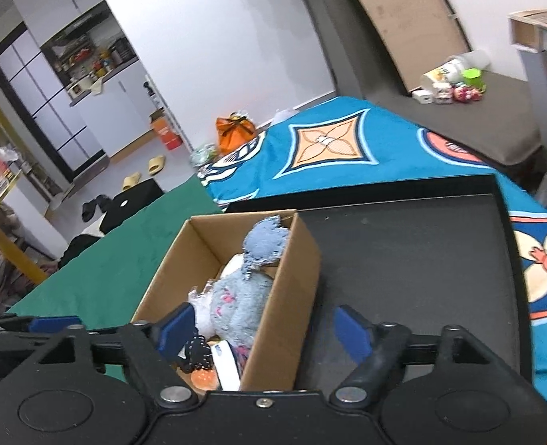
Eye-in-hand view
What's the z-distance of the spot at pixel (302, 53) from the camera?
The camera is 146.3 centimeters from the spot at pixel (302, 53).
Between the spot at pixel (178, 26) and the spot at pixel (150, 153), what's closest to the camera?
The spot at pixel (178, 26) is the nearer one.
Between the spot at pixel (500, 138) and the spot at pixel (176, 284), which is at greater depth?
The spot at pixel (500, 138) sits farther back.
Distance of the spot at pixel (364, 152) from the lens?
I'd estimate 48.9 centimeters.
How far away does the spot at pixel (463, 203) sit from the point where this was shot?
About 33.1 centimeters.
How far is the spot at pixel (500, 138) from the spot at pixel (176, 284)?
That's roughly 58.6 centimeters.
